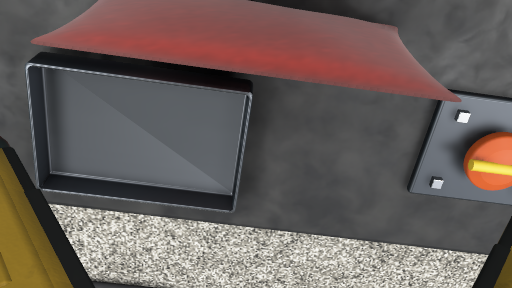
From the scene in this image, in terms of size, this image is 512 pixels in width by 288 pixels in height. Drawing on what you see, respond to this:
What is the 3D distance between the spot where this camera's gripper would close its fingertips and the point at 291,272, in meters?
1.732

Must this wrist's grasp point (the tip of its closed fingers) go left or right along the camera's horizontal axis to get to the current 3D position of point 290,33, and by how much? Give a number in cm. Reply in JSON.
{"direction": "right", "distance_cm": 2.3}

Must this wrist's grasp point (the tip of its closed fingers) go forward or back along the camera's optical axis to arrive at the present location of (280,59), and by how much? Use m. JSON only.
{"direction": "forward", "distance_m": 0.203}

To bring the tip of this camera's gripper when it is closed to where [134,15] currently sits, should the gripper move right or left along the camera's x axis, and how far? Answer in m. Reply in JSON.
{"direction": "left", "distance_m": 0.087}

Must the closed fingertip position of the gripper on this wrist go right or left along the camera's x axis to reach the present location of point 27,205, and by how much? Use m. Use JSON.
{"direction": "left", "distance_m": 0.043}

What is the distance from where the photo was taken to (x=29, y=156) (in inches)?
21.57

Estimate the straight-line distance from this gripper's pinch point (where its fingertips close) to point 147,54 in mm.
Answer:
217

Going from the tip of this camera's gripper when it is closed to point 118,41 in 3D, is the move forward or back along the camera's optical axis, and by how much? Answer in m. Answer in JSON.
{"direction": "forward", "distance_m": 0.195}

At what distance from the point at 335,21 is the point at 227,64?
0.421 feet

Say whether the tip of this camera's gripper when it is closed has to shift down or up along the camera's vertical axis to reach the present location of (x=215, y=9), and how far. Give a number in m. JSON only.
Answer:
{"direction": "up", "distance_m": 0.120}

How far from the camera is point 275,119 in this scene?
1.715 ft

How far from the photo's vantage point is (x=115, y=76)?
1.516 feet

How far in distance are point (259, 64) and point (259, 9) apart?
8.3 centimetres

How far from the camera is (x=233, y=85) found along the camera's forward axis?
47.8 cm

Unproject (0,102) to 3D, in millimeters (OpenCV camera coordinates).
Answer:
(-273, -44, 515)

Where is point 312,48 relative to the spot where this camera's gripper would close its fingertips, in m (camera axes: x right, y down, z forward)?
(0.037, -0.084, 0.214)

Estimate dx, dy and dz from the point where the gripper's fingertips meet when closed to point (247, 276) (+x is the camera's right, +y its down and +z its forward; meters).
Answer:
(-0.033, 0.475, 1.676)

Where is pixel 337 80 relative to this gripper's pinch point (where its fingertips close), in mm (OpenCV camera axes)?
(52, -60, 199)

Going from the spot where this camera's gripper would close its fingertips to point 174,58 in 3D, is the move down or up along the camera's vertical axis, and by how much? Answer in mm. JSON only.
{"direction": "up", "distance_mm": 73}

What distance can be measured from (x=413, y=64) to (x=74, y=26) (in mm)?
239
